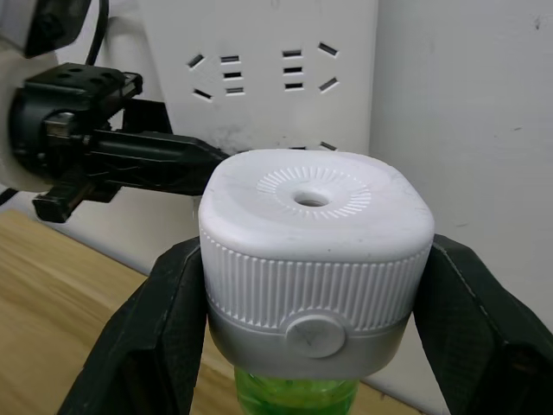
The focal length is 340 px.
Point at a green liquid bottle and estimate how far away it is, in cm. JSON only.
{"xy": [262, 395], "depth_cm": 9.2}
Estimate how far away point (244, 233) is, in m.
0.067
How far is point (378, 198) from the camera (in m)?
0.085
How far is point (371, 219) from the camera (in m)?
0.075
